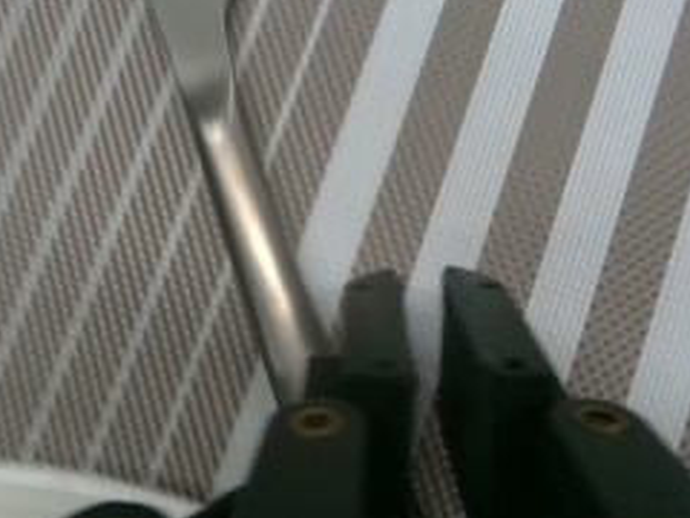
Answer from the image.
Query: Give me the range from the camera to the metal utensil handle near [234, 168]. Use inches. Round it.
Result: 5 in.
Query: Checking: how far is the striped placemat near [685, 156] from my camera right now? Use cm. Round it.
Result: 12 cm.
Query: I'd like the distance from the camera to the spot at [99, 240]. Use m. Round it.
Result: 0.13 m.
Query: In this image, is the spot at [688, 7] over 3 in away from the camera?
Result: Yes.
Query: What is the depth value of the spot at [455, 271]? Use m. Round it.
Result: 0.11 m.
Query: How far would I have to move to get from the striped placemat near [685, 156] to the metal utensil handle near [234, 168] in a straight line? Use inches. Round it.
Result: 4 in.
